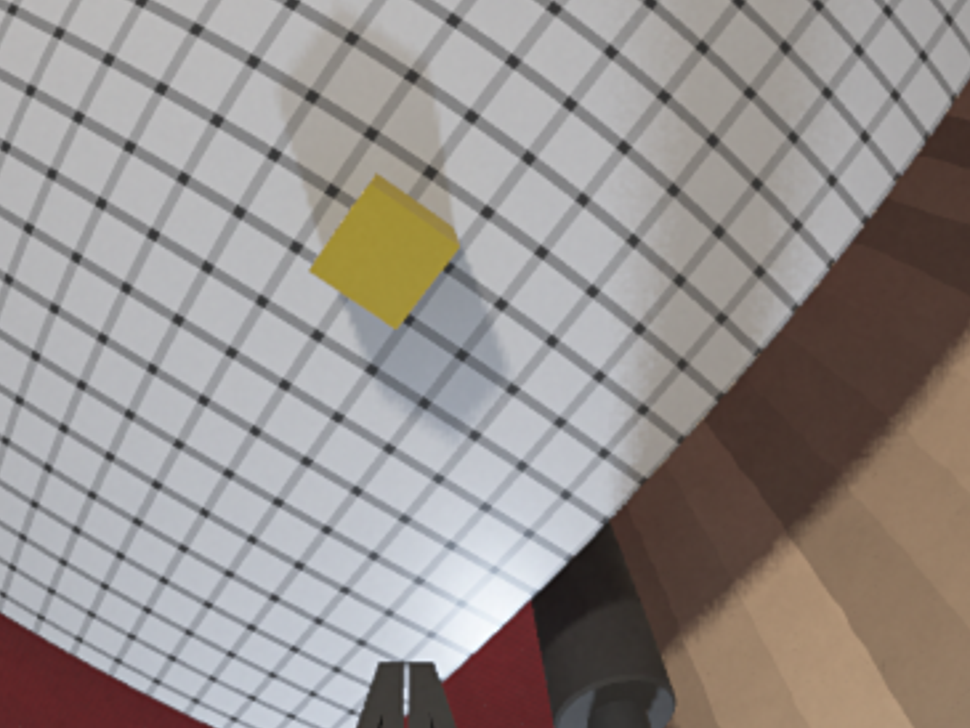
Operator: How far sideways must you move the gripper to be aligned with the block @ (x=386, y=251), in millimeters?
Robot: Left 9 mm.
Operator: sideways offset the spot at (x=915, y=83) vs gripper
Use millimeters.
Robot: Right 268 mm.
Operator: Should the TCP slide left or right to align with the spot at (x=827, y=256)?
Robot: Right.
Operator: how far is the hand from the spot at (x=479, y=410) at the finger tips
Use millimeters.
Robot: 246 mm.
